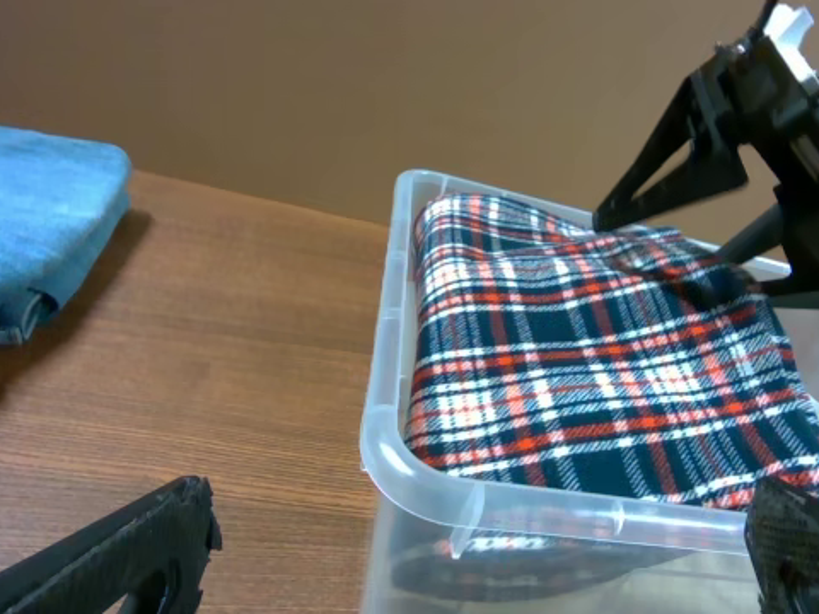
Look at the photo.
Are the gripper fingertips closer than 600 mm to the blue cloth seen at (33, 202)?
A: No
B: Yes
B
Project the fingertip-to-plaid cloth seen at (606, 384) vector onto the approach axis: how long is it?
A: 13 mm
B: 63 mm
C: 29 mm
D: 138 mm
D
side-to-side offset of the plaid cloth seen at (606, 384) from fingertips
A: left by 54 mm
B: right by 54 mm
B
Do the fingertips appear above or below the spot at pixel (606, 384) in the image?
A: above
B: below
B
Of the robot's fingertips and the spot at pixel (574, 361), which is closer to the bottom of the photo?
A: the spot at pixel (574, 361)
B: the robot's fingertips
B
